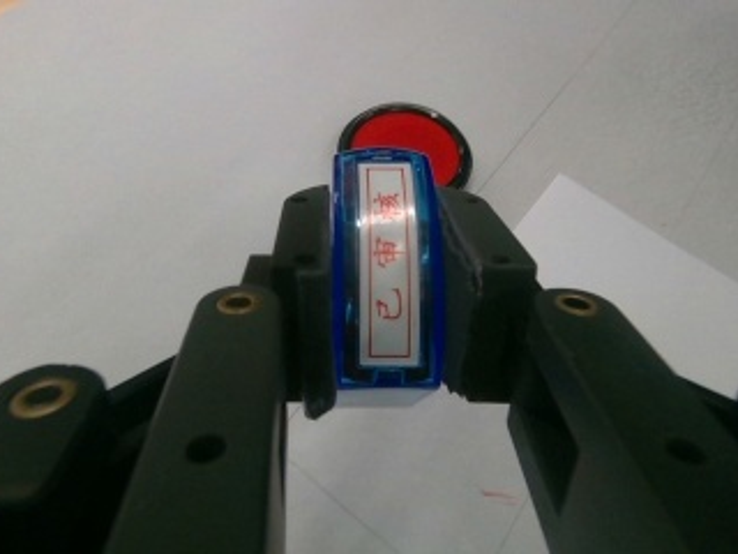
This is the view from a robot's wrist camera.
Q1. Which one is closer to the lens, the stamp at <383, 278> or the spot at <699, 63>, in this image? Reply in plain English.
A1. That would be the stamp at <383, 278>.

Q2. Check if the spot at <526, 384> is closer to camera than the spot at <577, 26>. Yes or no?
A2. yes

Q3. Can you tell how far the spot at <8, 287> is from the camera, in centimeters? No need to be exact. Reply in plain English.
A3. I'd say 21 centimeters.

